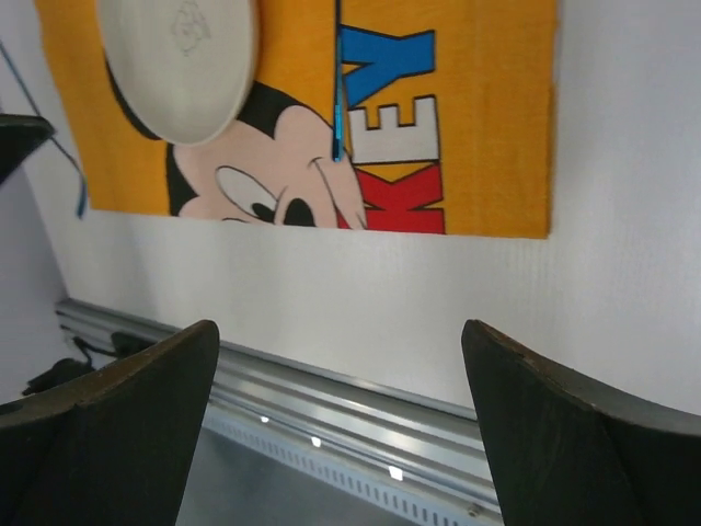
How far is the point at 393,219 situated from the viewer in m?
0.33

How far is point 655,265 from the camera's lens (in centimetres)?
24.6

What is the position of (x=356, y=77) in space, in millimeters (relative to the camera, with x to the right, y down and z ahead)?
(4, -136, 307)

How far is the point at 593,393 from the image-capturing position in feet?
0.28

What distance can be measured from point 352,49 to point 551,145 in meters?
0.15

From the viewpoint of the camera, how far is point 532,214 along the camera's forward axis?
27.2cm

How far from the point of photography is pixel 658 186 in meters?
0.23

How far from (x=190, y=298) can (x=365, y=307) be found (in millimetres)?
258

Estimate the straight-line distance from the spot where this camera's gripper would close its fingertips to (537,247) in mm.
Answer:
184

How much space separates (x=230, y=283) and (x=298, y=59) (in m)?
0.25

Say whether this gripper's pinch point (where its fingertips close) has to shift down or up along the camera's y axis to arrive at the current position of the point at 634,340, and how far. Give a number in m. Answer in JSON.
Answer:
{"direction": "down", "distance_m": 0.026}

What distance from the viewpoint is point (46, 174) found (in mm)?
625

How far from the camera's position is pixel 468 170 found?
28.5 cm

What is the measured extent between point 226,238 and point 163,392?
0.36m

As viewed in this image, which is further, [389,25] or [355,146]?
[355,146]

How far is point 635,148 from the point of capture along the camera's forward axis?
232mm

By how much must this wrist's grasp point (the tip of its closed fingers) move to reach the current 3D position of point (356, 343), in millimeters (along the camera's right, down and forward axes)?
(9, 51, 251)

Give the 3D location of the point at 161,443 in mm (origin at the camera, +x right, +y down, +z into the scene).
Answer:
(-45, 42, 102)

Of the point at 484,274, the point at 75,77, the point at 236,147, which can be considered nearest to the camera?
the point at 484,274

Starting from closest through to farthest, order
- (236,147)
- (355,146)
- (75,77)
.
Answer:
(355,146)
(236,147)
(75,77)

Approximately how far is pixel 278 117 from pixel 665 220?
28.2 centimetres

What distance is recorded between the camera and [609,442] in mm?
66

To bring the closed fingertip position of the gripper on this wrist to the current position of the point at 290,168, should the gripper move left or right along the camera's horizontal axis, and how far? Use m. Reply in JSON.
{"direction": "left", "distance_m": 0.047}

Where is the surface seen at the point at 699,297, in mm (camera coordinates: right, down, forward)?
(197, 17, 239)

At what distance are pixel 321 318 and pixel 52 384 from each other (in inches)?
14.16

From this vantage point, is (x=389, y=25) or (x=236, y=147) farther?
(x=236, y=147)
